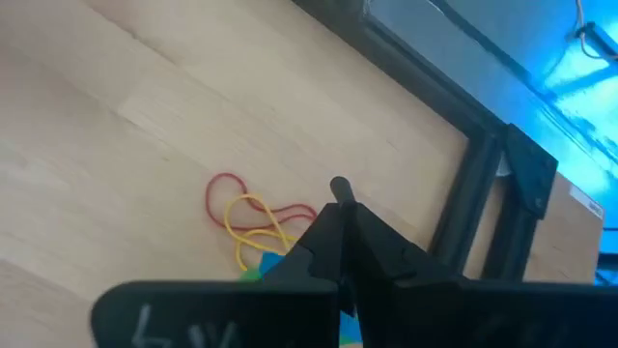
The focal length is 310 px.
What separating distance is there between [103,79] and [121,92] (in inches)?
0.48

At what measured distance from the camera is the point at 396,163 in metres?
0.25

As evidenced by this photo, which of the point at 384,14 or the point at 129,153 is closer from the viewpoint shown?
the point at 129,153

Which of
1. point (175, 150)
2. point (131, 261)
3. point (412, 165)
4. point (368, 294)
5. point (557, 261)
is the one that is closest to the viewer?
point (368, 294)

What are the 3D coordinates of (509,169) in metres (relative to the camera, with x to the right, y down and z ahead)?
(0.174, -0.002, 0.266)

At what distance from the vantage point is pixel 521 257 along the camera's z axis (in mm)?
251

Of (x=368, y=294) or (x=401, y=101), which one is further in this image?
(x=401, y=101)

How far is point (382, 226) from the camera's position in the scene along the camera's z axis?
8.5cm

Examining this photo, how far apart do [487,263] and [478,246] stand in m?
0.01

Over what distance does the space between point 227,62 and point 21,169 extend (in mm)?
135

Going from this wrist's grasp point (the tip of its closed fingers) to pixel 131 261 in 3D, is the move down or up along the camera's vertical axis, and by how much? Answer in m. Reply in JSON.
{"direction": "down", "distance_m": 0.032}

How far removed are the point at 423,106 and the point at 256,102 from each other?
0.481ft

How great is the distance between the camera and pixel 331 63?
249 mm

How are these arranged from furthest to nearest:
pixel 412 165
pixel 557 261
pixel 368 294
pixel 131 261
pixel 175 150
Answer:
pixel 557 261 > pixel 412 165 > pixel 175 150 > pixel 131 261 > pixel 368 294

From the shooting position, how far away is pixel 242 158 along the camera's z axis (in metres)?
0.21

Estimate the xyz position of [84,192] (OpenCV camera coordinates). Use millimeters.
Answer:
(-125, 12, 175)

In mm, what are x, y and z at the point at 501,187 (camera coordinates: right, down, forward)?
(168, 13, 268)

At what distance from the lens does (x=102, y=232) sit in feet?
0.57

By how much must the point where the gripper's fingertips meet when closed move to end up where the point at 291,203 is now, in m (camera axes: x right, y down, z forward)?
(-0.021, 0.003, 0.105)

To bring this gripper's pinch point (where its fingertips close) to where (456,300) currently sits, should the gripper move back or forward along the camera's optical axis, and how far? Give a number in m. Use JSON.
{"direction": "back", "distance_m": 0.069}

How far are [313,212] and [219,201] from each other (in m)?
0.06

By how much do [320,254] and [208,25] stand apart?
20.6 centimetres

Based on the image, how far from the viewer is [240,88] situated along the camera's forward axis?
21.9 centimetres

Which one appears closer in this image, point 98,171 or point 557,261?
point 98,171

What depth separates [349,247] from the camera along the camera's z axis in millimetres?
89

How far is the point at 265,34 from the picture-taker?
234 mm

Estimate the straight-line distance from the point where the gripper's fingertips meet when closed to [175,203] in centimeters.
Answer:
12.1
